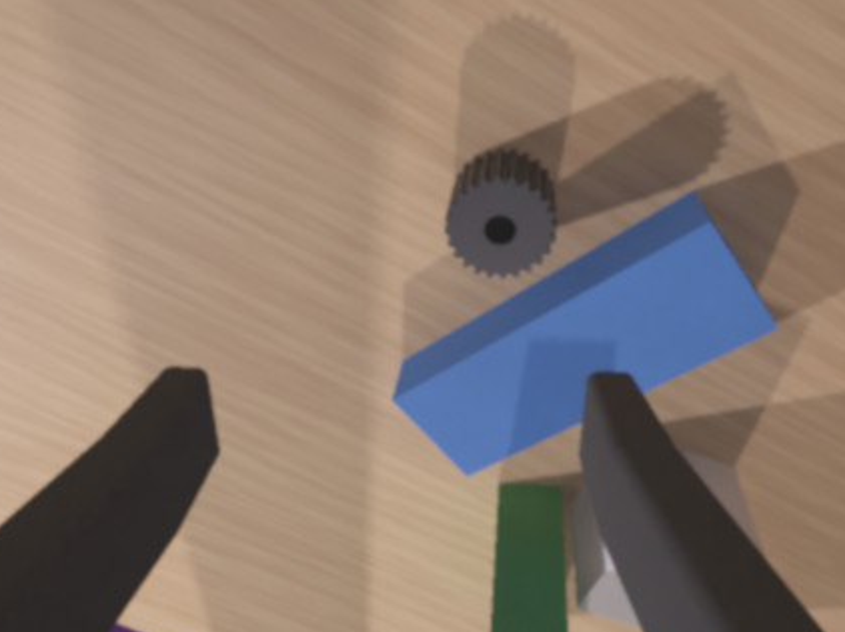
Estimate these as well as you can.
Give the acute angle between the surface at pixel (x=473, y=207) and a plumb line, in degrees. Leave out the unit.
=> 90
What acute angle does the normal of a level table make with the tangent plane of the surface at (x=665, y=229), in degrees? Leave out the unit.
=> 0
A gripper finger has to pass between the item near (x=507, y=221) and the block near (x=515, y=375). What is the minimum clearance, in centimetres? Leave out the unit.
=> 1.5
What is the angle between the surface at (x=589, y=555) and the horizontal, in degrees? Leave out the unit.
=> 90
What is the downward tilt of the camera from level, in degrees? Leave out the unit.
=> 56
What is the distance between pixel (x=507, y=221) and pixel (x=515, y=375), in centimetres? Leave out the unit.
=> 4.8
